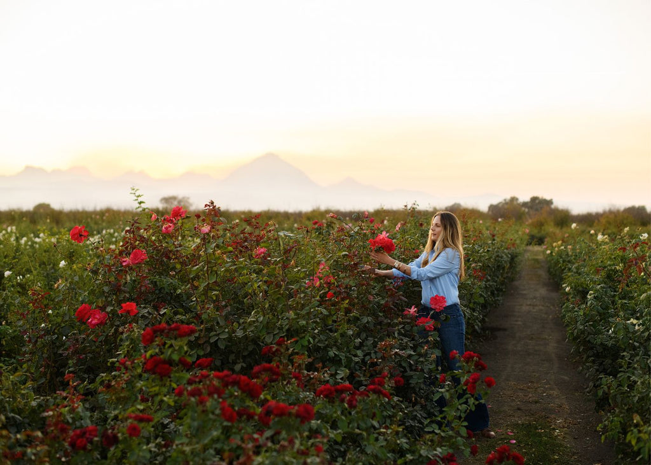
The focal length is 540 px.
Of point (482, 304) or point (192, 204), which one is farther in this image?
point (192, 204)

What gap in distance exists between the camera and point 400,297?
3.94 m

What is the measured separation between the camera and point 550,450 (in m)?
4.07

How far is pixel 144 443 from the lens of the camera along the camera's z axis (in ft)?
7.76

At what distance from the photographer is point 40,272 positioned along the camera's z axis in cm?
701

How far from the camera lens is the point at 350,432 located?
2.72 meters

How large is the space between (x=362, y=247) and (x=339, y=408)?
1.88 meters

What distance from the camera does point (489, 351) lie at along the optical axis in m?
6.78

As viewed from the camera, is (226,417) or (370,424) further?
(370,424)

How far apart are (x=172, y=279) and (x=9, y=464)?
1.76 meters

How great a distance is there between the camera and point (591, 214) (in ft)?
87.8

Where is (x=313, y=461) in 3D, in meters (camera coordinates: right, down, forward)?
(-0.04, 0.81, 1.90)

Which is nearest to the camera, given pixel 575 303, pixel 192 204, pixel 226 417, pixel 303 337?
pixel 226 417

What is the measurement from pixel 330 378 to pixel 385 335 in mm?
771

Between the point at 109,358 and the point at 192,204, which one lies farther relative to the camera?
the point at 192,204

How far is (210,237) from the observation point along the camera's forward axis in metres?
3.76

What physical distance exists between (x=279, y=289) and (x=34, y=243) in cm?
834

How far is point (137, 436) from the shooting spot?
2240 millimetres

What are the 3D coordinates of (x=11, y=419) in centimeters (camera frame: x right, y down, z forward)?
(-157, 93, 268)

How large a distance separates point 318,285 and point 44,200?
73.4 ft

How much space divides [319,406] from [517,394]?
3.49 meters

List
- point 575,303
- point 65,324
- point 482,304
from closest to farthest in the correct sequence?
point 65,324 → point 575,303 → point 482,304

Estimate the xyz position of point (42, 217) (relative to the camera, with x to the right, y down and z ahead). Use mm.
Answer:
(-10473, -565, 19891)
